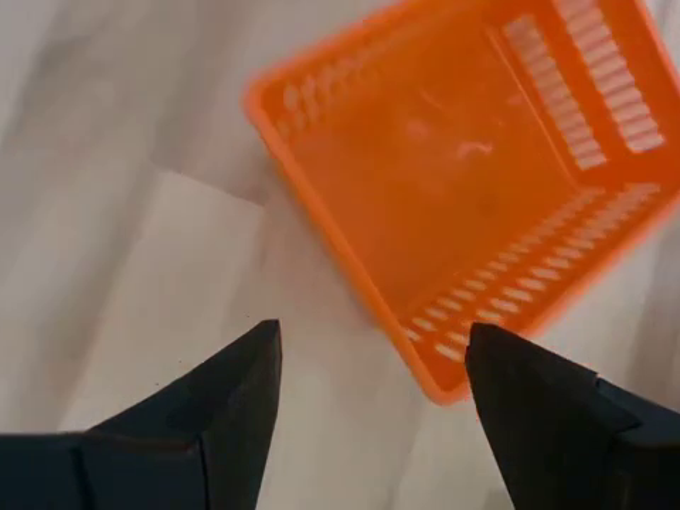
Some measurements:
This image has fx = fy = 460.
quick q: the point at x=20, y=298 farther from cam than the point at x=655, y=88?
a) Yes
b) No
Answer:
b
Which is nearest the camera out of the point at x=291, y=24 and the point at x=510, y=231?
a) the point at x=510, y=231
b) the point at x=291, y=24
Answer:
b
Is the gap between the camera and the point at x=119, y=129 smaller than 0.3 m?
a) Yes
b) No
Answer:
a
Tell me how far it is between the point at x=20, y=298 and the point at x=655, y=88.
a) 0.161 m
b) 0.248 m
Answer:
b
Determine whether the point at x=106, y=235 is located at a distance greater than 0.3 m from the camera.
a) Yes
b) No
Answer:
b
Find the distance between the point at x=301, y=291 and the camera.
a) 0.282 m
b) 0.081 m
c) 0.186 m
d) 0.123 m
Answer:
c
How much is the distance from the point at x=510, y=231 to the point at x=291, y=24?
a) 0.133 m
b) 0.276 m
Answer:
a
